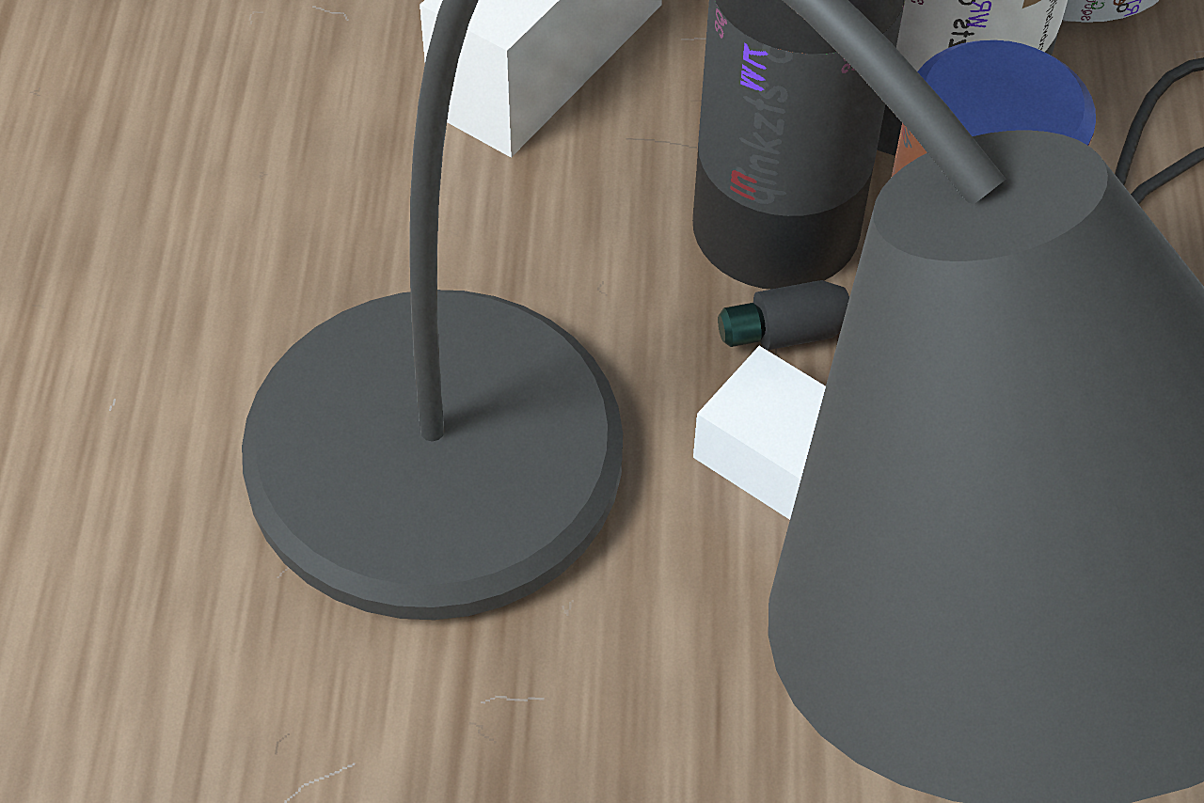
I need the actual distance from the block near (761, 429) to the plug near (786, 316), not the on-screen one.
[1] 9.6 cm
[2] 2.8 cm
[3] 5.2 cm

[3]

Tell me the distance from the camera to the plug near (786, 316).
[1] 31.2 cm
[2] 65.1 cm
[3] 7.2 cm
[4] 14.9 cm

[2]

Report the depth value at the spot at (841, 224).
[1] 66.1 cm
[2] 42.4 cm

[1]

